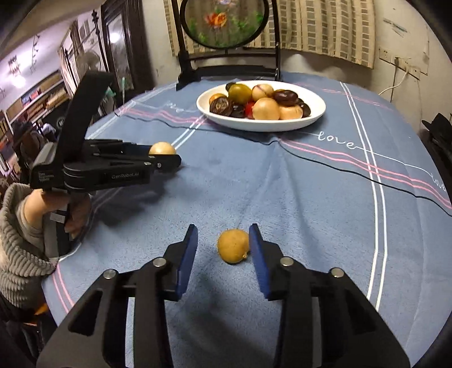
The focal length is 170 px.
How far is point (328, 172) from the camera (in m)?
0.183
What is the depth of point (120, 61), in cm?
117.9
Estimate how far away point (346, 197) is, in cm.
15.4
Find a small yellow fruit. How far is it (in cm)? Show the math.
Pixel: (232, 245)
Edge pixels: (232, 228), (234, 264)
Size in pixels = sqrt((234 - 232)^2 + (264 - 228)^2) = 36 px
Physical size: about 2.8 cm
Distance = focal length * physical size / size in pixels = 170 * 2.8 / 36 = 13.2 cm
